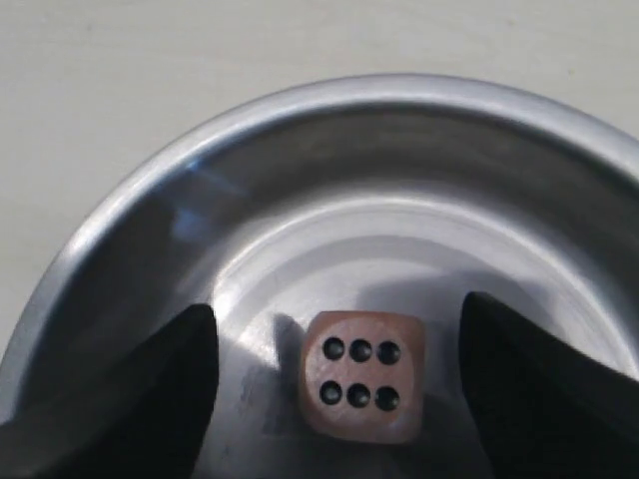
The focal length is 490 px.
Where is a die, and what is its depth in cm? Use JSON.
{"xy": [360, 383], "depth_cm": 11.5}
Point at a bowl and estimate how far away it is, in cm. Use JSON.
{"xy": [395, 194], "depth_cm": 15.0}
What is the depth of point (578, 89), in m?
0.156
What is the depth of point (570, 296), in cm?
13.4
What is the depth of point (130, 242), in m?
0.131
